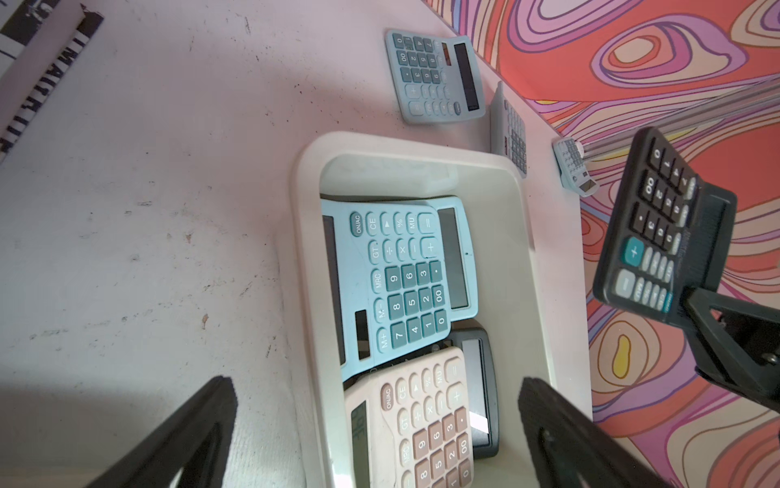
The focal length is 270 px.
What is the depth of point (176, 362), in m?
0.202
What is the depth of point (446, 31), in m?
0.457
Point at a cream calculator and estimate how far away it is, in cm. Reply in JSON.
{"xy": [407, 404], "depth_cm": 21.8}
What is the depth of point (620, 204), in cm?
19.2
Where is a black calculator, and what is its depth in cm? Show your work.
Pixel: (664, 251)
Edges: (646, 316), (689, 165)
Apparent span = √((689 - 646)² + (316 - 165)²) = 157 px
Actual span ≈ 11.8 cm
Depth = focal length × actual span / apparent span = 270 × 11.8 / 157 = 20.3 cm
